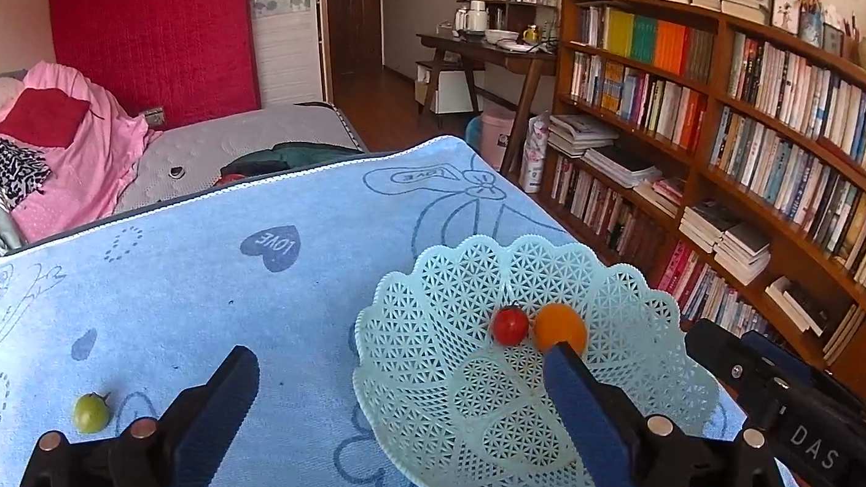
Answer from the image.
**Question:** Would pulling the blue towel @ <159, 292> to the right bring it closer to the centre of the photo? Answer in JSON.
**Answer:** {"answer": "yes"}

**Question:** Does the blue towel @ <159, 292> appear somewhere other than right of the photo's centre? Answer in JSON.
**Answer:** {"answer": "yes"}

